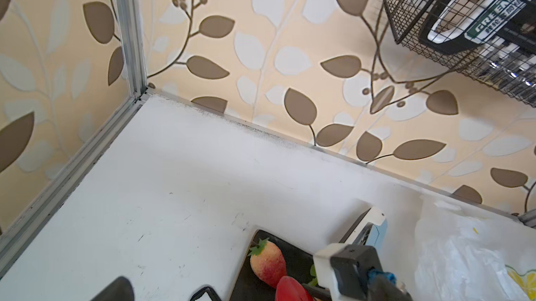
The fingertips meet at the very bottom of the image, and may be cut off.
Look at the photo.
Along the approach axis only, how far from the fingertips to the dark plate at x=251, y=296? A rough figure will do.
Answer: 18 cm.
